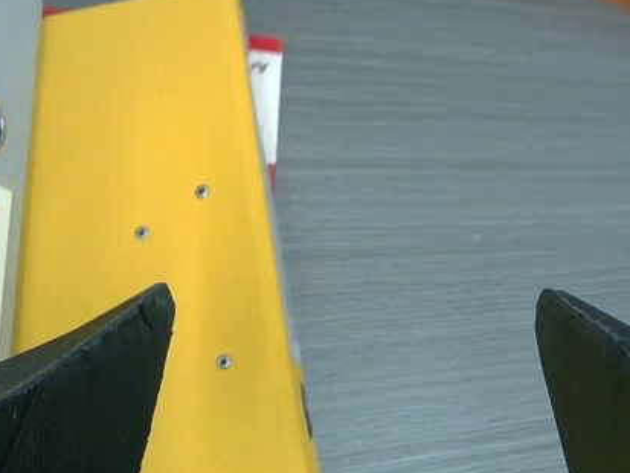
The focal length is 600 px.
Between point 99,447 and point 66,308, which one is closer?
point 99,447

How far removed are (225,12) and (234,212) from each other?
109 millimetres

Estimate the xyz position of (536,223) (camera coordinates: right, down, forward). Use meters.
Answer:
(0.165, -0.010, 0.433)

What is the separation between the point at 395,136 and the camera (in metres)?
0.42

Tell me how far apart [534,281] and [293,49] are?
0.786ft

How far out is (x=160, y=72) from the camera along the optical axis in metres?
0.31

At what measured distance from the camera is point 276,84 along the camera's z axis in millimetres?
396

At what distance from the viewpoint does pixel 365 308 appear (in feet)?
1.28

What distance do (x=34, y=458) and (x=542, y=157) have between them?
42.8 cm

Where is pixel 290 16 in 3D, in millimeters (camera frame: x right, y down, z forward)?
(-17, -158, 431)

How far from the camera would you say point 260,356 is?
274mm

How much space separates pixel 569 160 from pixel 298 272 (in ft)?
0.77

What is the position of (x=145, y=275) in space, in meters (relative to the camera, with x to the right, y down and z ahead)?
(-0.078, 0.018, 0.289)

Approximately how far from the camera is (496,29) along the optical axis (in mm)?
468

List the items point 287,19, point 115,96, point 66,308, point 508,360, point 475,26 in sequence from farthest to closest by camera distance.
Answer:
point 475,26
point 287,19
point 508,360
point 115,96
point 66,308

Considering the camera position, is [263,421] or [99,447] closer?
[99,447]

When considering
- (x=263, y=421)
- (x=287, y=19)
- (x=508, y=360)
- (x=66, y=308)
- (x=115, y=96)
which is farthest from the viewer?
(x=287, y=19)

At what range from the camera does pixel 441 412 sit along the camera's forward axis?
38.5 cm

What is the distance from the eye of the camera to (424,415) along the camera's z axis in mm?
382

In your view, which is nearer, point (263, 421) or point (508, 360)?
point (263, 421)

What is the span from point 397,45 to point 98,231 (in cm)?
26.2

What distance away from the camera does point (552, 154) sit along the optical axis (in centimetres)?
45.1

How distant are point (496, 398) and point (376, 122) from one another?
208mm
